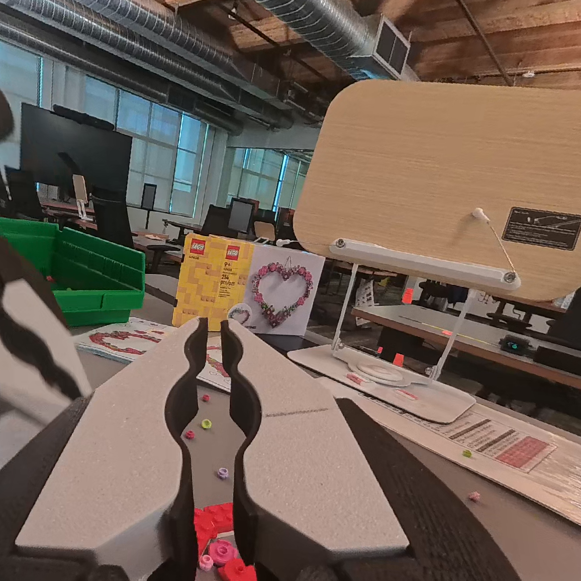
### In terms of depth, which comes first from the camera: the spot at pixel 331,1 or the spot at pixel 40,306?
The spot at pixel 40,306

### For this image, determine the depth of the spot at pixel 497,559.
~63 mm

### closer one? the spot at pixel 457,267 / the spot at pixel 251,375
The spot at pixel 251,375

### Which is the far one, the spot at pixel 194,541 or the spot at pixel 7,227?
The spot at pixel 7,227

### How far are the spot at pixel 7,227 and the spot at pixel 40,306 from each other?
~536 mm

